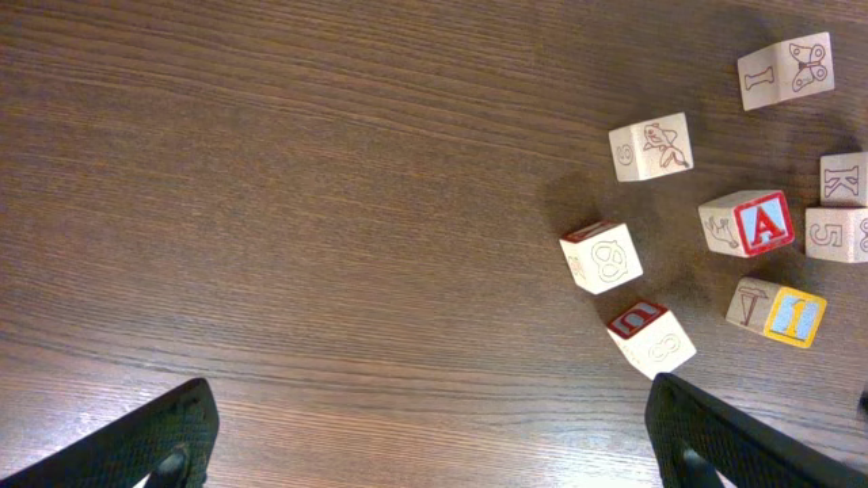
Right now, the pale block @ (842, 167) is 0.29 m from the gripper tips.
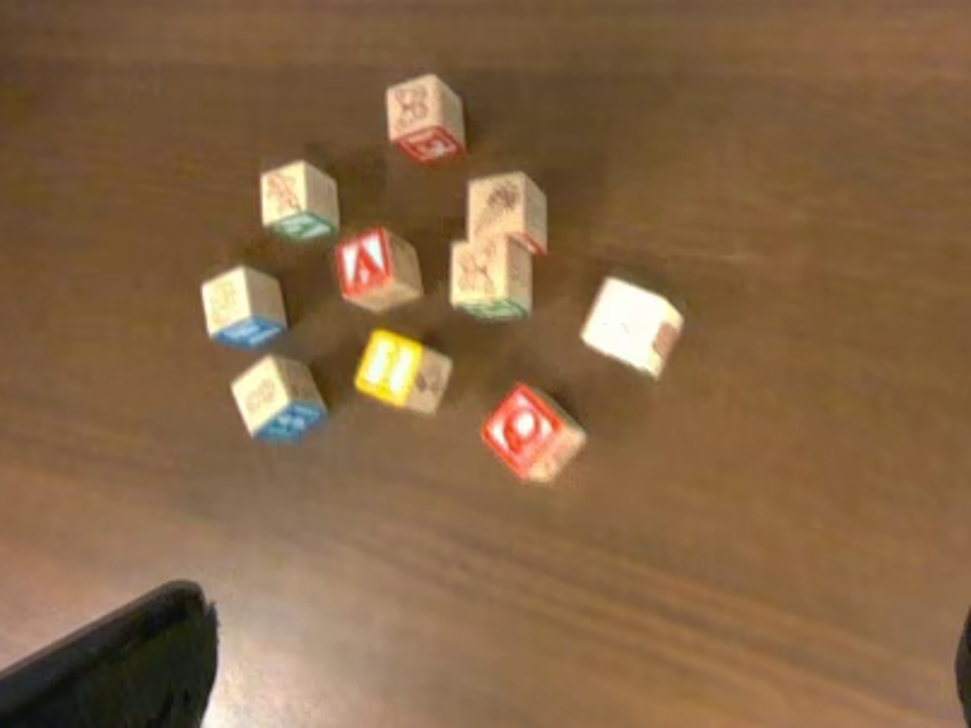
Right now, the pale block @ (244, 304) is 0.37 m from the gripper tips.
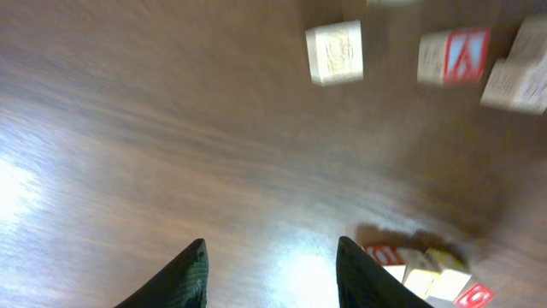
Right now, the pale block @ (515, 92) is 0.22 m from the gripper tips.
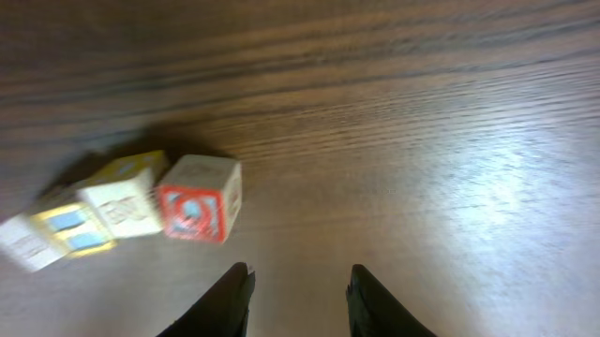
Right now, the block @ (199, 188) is 0.06 m from the gripper tips.
